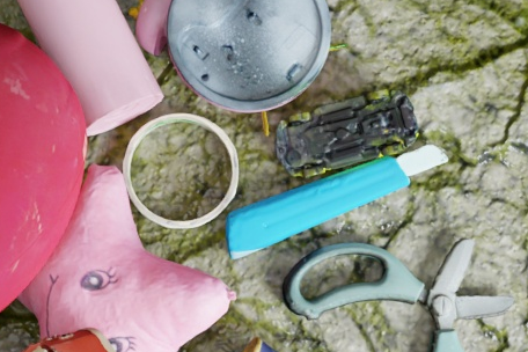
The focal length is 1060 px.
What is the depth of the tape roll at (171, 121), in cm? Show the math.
Endpoints: (121, 171), (239, 171)
Real size ~ 8.7 cm
Size in pixels = 239 - 121 = 118 px
Distance from the camera = focal length * real size / size in pixels = 1060 * 8.7 / 118 = 78.2 cm
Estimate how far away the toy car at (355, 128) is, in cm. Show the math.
Endpoints: (275, 152), (415, 116)
Real size ~ 10.7 cm
Size in pixels = sqrt((415 - 275)**2 + (152 - 116)**2) = 145 px
Distance from the camera = focal length * real size / size in pixels = 1060 * 10.7 / 145 = 78.2 cm
